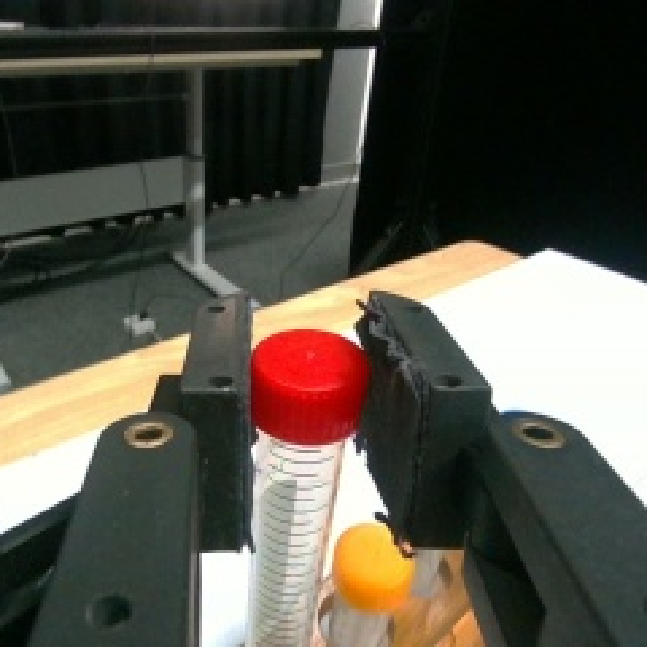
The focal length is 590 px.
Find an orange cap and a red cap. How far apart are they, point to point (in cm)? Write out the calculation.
Orange cap: pixel (373, 572), depth ≈ 14.9 cm
Red cap: pixel (305, 362), depth ≈ 9.3 cm
Difference in the image plane ≈ 6.2 cm
Depth difference = 14.9 - 9.3 = 5.6 cm
Distance = √(difference in the image plane² + depth difference²) = √(6.2² + 5.6²) = 8.4 cm
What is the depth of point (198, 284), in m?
1.915
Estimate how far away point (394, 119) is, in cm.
145.9
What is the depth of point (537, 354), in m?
0.479
